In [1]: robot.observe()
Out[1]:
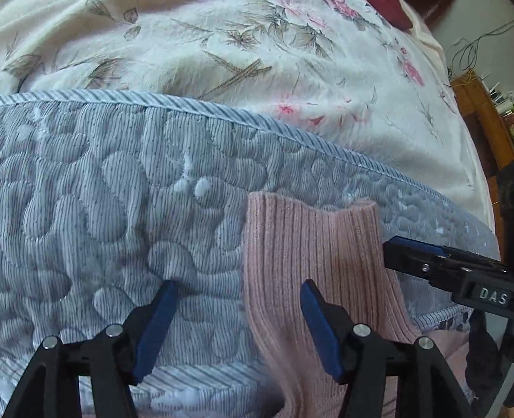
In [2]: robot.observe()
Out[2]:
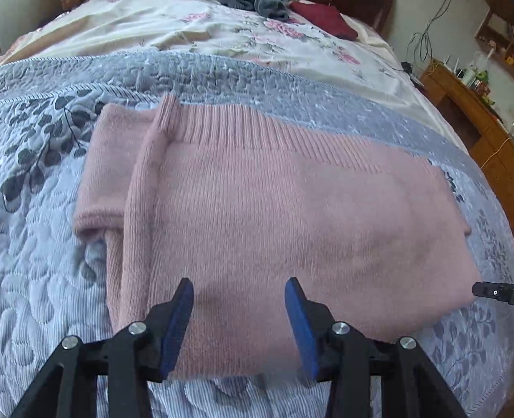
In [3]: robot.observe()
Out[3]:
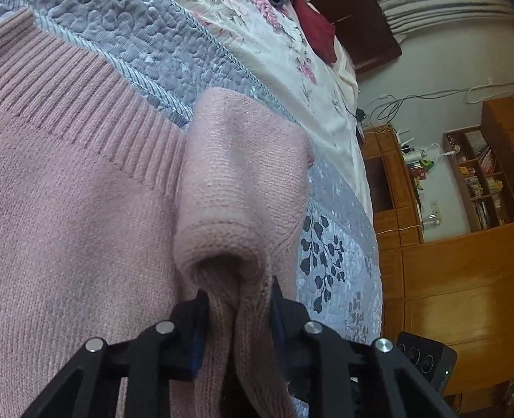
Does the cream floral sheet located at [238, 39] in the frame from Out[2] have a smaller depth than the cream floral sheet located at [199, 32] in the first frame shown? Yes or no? No
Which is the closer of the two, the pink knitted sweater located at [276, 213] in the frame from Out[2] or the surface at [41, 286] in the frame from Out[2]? surface at [41, 286] in the frame from Out[2]
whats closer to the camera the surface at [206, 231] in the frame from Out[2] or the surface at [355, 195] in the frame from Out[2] surface at [206, 231] in the frame from Out[2]
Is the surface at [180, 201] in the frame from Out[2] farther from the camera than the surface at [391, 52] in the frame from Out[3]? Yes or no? No
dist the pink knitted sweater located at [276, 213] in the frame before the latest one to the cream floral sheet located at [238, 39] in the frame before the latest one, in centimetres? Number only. 52.7
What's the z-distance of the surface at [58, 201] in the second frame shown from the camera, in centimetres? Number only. 14.6
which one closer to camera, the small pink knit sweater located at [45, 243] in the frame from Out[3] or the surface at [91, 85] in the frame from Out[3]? small pink knit sweater located at [45, 243] in the frame from Out[3]
